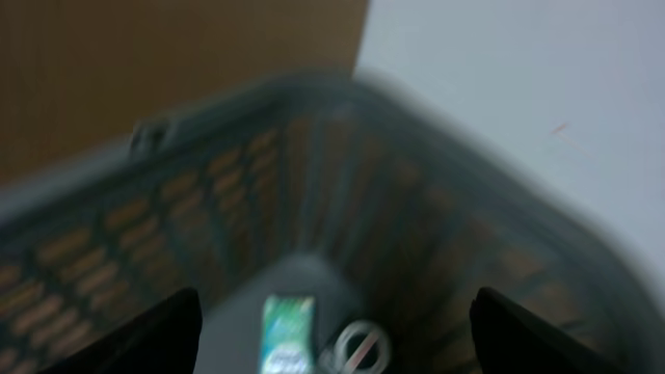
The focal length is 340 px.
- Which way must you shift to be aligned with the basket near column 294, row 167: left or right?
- left
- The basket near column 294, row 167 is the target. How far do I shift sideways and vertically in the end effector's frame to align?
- left by 3.9 cm, then down by 5.7 cm
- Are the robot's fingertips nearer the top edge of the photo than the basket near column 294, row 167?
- no
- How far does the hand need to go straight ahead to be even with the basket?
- 23.6 cm
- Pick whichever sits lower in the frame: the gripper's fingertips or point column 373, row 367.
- point column 373, row 367
